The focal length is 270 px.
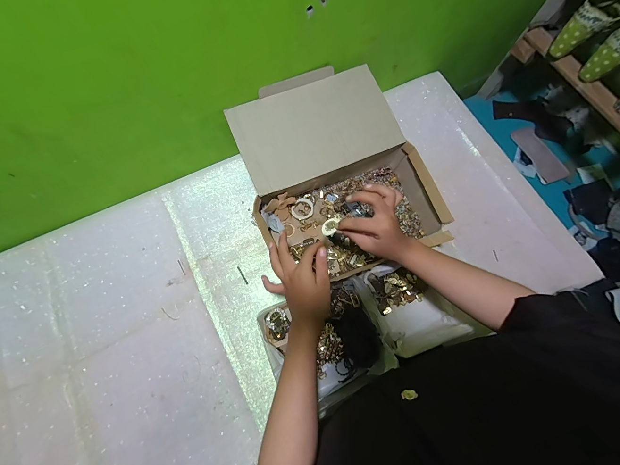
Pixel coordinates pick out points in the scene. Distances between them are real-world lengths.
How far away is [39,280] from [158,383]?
0.328m

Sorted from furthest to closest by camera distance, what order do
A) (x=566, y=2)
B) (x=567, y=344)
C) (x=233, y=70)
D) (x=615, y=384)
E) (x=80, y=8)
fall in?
(x=566, y=2) → (x=233, y=70) → (x=80, y=8) → (x=567, y=344) → (x=615, y=384)

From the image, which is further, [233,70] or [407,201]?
[407,201]

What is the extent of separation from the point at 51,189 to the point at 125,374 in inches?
14.62

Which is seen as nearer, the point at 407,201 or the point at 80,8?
the point at 80,8

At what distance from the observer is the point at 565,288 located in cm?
55.7

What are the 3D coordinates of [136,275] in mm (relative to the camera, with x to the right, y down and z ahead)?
(-363, 90, 558)

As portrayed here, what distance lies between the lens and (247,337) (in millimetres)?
527

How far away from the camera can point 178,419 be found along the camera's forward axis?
0.481 meters

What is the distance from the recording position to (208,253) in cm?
57.2

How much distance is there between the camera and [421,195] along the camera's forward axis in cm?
55.6

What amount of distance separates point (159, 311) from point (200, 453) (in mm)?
263

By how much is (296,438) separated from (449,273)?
301 mm

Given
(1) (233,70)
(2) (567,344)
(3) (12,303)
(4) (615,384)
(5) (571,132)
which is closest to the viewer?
(4) (615,384)

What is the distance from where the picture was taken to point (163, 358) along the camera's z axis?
51.0 cm

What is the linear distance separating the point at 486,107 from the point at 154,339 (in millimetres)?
1121

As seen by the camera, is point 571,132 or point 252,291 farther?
point 571,132

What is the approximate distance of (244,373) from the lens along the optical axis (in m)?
0.505

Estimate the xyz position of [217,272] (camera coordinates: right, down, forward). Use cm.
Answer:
(-19.4, 8.4, 56.1)

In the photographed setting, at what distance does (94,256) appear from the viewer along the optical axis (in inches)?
22.21

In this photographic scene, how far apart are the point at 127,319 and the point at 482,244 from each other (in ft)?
2.497

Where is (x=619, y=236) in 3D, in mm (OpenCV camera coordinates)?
(799, 10, 690)

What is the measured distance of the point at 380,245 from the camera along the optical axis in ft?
1.303
